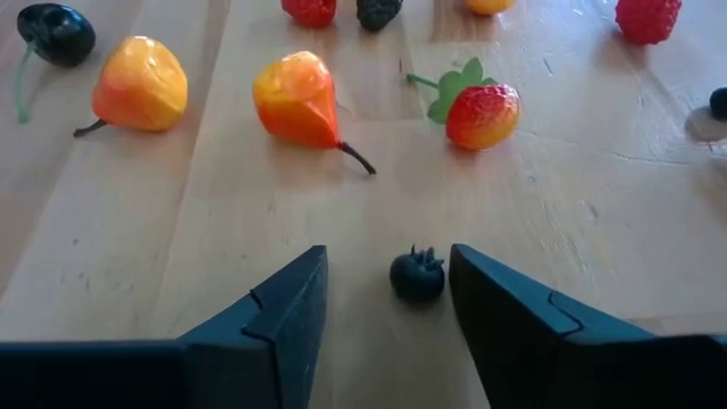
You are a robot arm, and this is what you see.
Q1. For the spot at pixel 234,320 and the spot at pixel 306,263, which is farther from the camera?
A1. Comparing the spot at pixel 234,320 with the spot at pixel 306,263, the object at greater depth is the spot at pixel 306,263.

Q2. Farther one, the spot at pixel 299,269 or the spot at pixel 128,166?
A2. For the spot at pixel 299,269 versus the spot at pixel 128,166, the deeper object is the spot at pixel 128,166.

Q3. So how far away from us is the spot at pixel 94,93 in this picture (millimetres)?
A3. The camera's distance to the spot at pixel 94,93 comes out to 130 millimetres.

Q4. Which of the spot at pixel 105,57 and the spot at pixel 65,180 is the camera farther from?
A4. Between the spot at pixel 105,57 and the spot at pixel 65,180, the one lying at greater depth is the spot at pixel 105,57.

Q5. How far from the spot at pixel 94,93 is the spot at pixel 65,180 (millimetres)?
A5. Straight-line distance, the spot at pixel 65,180 to the spot at pixel 94,93: 32 millimetres.

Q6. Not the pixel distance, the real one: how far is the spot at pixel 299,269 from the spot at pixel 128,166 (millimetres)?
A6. A straight line from the spot at pixel 299,269 to the spot at pixel 128,166 would be 88 millimetres long.

